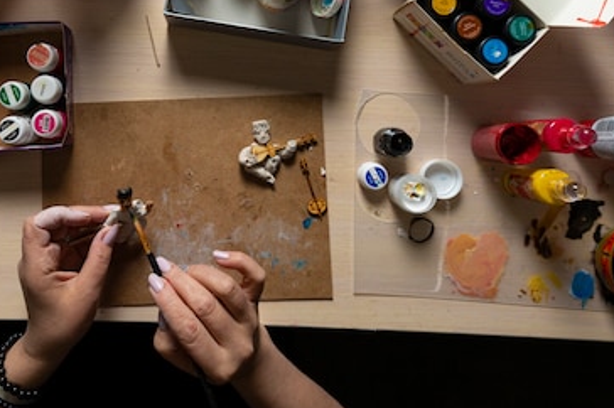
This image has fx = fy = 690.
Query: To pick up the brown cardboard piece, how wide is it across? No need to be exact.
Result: 28 cm
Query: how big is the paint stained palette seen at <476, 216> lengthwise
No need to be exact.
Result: 25 cm
